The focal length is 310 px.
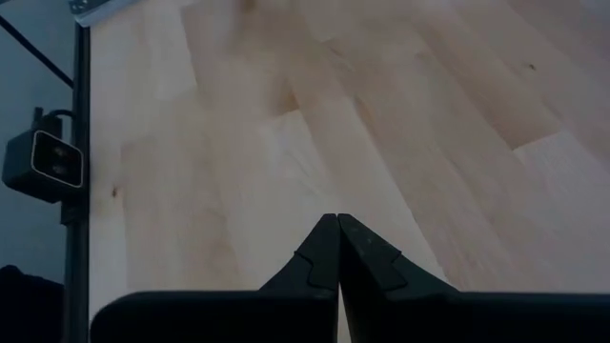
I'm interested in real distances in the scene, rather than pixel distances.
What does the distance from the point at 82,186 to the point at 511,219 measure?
342mm

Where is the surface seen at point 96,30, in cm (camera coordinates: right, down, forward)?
(-26.8, -18.3, 38.7)

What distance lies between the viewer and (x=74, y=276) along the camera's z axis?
244mm

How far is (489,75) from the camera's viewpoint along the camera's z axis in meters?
0.26

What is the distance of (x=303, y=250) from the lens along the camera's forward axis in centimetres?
7.5

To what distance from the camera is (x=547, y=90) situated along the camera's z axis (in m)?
0.24

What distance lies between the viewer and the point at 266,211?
0.24 m

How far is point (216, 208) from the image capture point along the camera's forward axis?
248mm

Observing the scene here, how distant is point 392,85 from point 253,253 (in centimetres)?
18.4

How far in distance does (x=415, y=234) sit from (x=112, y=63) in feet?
1.22

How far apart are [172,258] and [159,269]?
12 millimetres

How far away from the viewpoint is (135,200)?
10.44 inches

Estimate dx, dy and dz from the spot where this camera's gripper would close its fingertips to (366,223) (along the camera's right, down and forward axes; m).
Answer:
(0.032, 0.017, 0.112)

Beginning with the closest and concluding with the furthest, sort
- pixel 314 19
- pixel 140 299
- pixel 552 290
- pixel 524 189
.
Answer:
pixel 140 299 < pixel 552 290 < pixel 524 189 < pixel 314 19

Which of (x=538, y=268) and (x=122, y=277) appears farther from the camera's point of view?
(x=122, y=277)

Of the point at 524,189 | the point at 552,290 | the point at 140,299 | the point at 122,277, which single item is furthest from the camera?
the point at 122,277

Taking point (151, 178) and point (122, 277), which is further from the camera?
point (151, 178)

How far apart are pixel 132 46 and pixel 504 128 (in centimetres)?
39.5

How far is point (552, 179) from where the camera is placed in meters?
0.21

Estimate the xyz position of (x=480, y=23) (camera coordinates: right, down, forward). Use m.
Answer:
(0.161, -0.140, 0.283)

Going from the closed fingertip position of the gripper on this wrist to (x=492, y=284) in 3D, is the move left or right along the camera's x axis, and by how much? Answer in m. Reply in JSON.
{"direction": "right", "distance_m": 0.105}

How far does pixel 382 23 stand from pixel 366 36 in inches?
0.93

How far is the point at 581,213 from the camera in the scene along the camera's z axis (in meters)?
0.20

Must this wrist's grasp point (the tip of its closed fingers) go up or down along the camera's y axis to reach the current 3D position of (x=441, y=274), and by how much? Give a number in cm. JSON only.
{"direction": "down", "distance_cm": 4.7}

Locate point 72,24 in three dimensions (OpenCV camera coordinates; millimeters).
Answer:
(-312, -199, 405)

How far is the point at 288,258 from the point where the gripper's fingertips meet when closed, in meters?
0.12

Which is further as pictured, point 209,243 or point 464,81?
point 464,81
